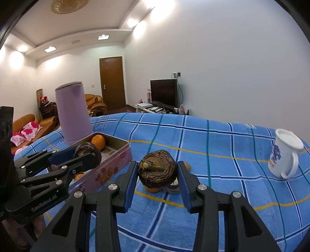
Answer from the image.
Comparing how far the tin at (114, 155) and the spot at pixel (129, 91) are from the camera, the nearer is the tin at (114, 155).
By my estimate, the spot at pixel (177, 222) is one hundred thirty-eight millimetres from the camera.
Between the spot at pixel (138, 144) and the spot at pixel (228, 79), the nearer to the camera turns out to be the spot at pixel (138, 144).
The estimated depth of the spot at pixel (91, 107) from the camera is three thousand two hundred twenty-three millimetres.
From the viewpoint of this photo, the spot at pixel (222, 70) is one thousand sixty-one millimetres away.
